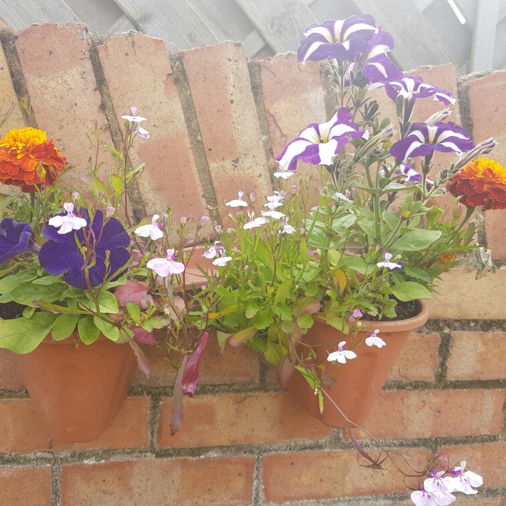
Operator: Find the true width of the blue petunia flower seen at (86, 251). (in centimetres) Format: JSON
Robot: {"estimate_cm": 8.0}
Operator: Bigger object, the purple and white striped petunia seen at (320, 141) or the terracotta pot seen at (355, 370)? answer pls
Format: JSON
Robot: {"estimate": "terracotta pot"}
Operator: How far are the purple and white striped petunia seen at (320, 141) and the pot rim seen at (394, 322) from each other, in centimetres? Format: JSON
Robot: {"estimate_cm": 18.7}
Operator: What length does the red brick seen at (160, 482) have, in centimetres? Format: JSON
Robot: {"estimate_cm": 21.8}
Operator: Which has the lower depth value, the purple and white striped petunia seen at (320, 141) or the red brick seen at (160, 482)? Format: JSON
Robot: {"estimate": "purple and white striped petunia"}
